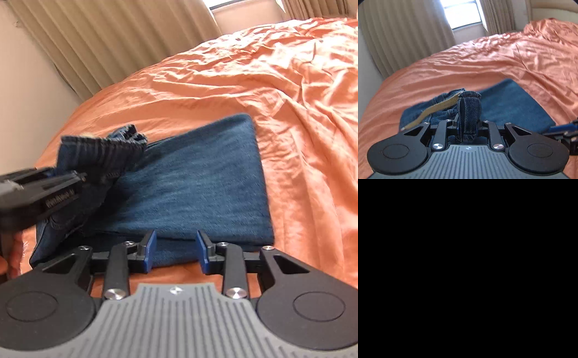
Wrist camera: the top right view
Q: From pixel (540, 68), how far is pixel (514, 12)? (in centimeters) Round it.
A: 179 centimeters
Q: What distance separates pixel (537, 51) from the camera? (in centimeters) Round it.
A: 47 centimeters
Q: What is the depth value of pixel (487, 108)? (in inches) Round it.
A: 11 inches
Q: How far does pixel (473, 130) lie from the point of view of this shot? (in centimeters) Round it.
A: 11 centimeters
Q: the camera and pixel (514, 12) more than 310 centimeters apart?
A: no
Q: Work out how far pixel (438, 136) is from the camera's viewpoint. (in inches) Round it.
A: 3 inches
